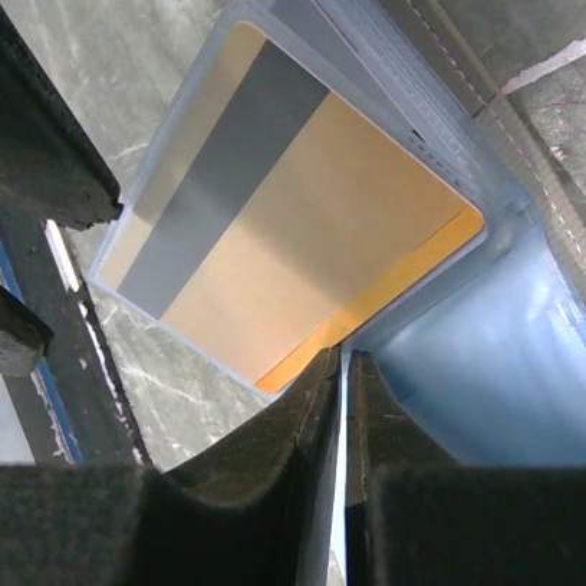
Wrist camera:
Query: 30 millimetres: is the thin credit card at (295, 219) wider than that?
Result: Yes.
